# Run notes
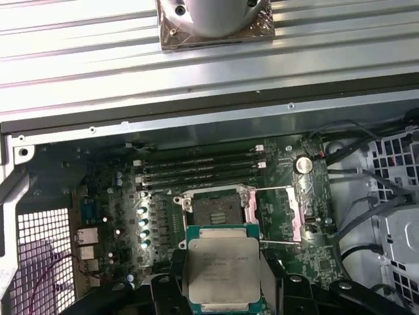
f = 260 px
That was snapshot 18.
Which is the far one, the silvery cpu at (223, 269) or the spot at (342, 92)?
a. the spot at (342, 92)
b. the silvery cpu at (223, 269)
a.
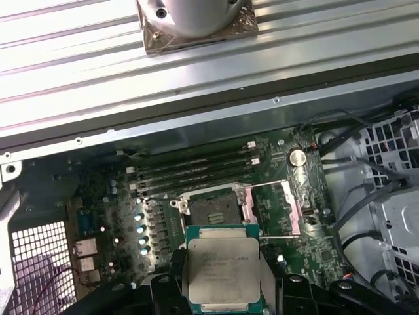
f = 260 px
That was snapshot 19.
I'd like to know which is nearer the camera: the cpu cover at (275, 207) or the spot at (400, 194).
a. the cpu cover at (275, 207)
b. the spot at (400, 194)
b.
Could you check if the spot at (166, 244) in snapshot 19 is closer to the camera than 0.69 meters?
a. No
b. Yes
b.
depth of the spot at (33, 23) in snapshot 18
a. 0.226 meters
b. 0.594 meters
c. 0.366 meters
c.
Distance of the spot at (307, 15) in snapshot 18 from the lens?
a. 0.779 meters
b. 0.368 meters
b.
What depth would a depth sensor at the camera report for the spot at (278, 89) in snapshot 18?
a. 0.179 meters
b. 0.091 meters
a.
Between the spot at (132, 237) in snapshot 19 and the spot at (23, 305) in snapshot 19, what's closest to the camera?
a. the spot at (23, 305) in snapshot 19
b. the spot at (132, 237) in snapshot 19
a.
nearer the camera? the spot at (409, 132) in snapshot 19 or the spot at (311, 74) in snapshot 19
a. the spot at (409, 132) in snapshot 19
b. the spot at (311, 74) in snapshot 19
b.
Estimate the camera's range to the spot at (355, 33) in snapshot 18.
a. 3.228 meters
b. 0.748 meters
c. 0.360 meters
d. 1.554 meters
c.
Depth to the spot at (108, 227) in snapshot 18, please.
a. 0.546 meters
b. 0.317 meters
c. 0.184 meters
b.
